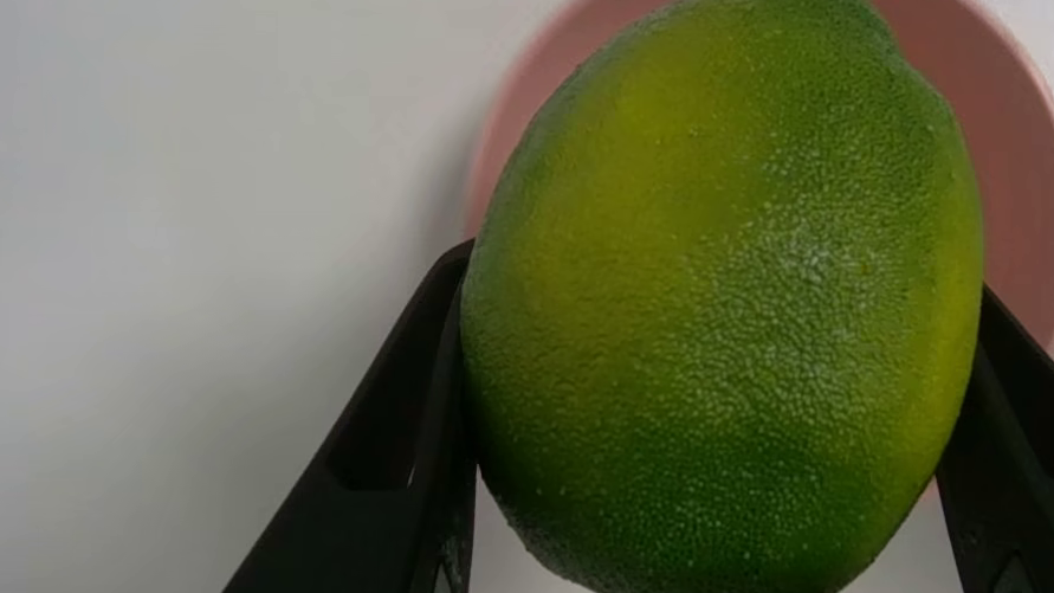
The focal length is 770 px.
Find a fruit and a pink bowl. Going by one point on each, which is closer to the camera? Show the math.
Fruit: pixel (721, 294), depth ≈ 8.1 cm
Pink bowl: pixel (957, 42), depth ≈ 19.2 cm
Comparison: 8.1 < 19.2
Closer: fruit
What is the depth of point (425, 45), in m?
0.264
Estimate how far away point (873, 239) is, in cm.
8.2
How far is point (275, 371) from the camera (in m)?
0.274
